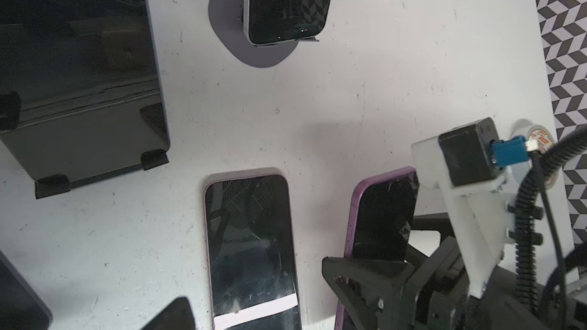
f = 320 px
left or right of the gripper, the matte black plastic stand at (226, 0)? Left
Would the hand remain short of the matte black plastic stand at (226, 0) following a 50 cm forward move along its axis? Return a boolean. False
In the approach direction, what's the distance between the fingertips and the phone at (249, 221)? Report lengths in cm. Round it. 15 cm
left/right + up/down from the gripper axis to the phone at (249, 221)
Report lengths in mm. Left: 72 mm / down: 97 mm
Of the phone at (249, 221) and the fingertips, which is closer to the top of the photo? The phone at (249, 221)
